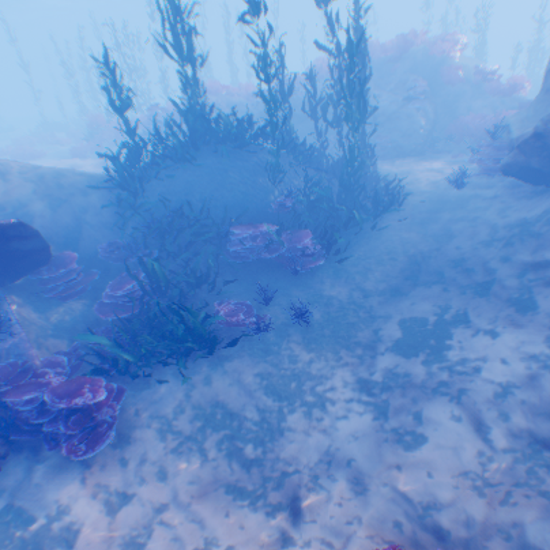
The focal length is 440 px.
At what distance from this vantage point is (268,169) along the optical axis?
1270 centimetres

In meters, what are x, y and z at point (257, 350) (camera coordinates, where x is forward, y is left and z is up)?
(8.97, 0.33, -1.60)

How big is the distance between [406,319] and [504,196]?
5279mm

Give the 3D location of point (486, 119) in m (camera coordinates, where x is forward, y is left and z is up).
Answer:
(17.51, -8.52, 6.16)

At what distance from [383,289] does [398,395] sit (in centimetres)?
291

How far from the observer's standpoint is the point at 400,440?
21.9 ft

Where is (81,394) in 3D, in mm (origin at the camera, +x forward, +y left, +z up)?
(7330, 3207, -2016)

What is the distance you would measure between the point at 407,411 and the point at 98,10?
85.2 meters

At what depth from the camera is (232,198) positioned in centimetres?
1198

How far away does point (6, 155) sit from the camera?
98.8ft

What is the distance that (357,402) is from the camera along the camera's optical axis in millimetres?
7479

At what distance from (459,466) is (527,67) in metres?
33.1

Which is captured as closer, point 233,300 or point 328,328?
point 328,328

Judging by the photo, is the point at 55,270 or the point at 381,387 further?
the point at 55,270

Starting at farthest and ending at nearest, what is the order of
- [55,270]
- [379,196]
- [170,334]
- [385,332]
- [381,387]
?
[379,196] > [55,270] > [170,334] > [385,332] > [381,387]

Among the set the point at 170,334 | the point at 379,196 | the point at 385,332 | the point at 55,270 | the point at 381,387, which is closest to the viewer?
the point at 381,387

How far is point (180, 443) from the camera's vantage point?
302 inches

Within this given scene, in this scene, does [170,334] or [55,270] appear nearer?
[170,334]

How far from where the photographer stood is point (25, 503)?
275 inches

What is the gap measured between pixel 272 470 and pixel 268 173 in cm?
828

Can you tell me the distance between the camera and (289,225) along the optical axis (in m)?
12.0

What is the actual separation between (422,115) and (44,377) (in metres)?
17.3

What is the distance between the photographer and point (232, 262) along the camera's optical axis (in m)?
10.9
